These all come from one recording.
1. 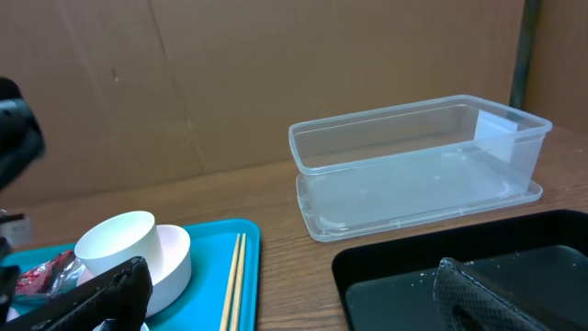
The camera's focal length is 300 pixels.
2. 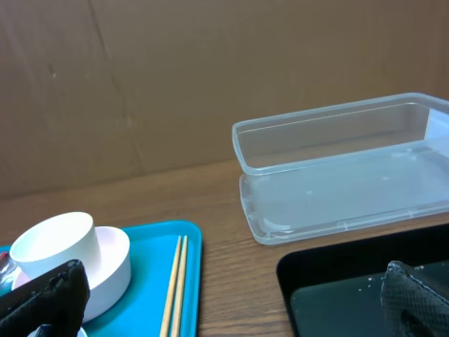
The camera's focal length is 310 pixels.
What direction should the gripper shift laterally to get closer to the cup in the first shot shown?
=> left
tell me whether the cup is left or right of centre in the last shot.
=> left
